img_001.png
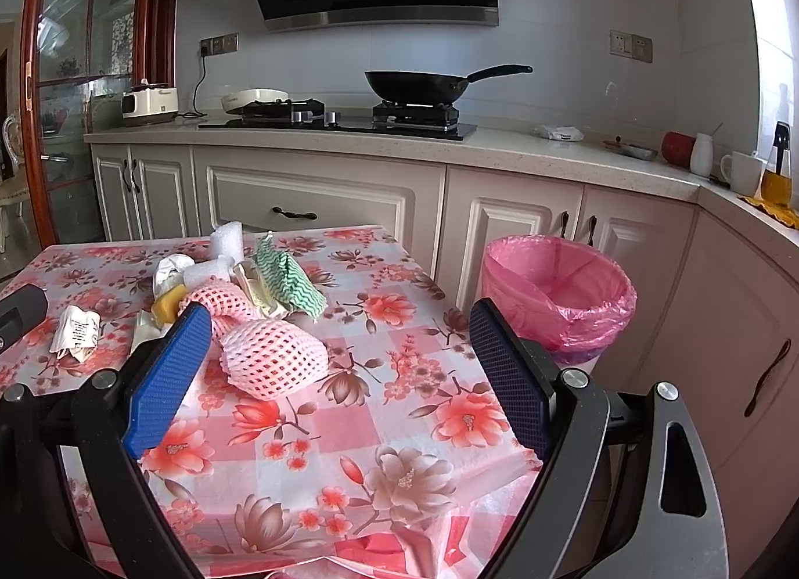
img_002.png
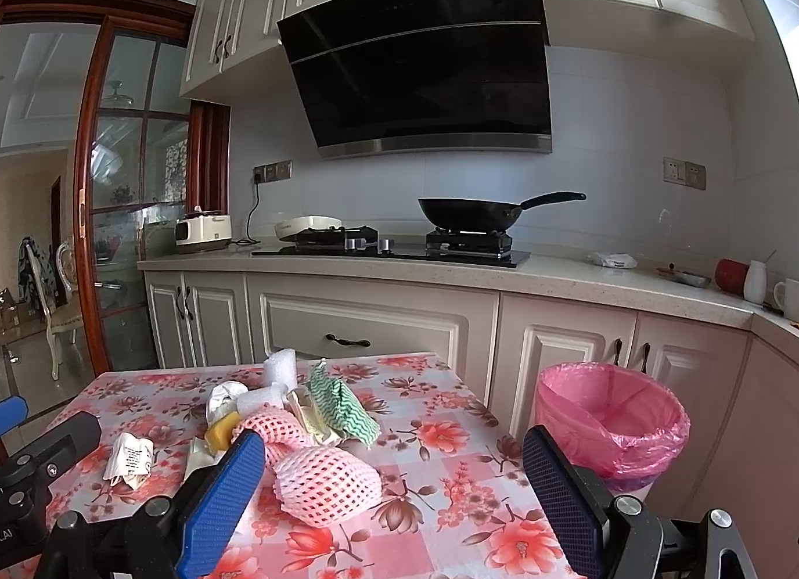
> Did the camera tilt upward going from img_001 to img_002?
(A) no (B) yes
B
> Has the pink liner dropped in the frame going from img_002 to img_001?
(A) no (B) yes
A
